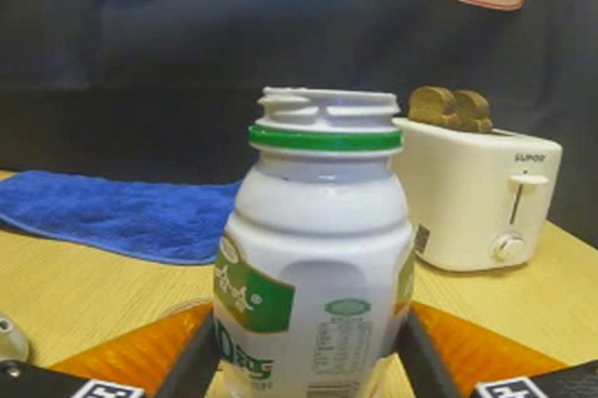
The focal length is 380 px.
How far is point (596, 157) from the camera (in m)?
0.439
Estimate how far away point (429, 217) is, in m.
0.330
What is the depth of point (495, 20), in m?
0.403
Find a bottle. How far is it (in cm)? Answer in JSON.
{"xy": [312, 267], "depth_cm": 9.4}
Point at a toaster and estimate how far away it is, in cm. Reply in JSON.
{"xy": [475, 198], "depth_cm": 28.2}
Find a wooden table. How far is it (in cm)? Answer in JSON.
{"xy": [582, 304], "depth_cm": 23.8}
